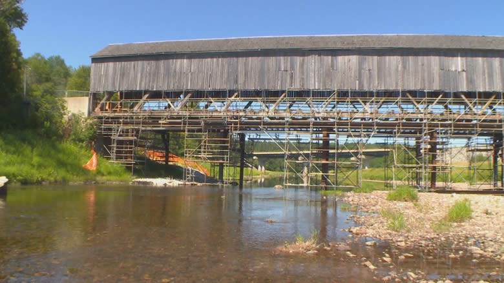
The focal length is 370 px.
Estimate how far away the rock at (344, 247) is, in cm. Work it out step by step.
Edge pixels: (336, 246), (350, 247)
Actual span ≈ 33.3 cm
Span in pixels = √((350 - 336)² + (247 - 246)²) = 14 px
Depth = focal length · actual span / span in pixels = 370 · 33.3 / 14 = 880.1 cm
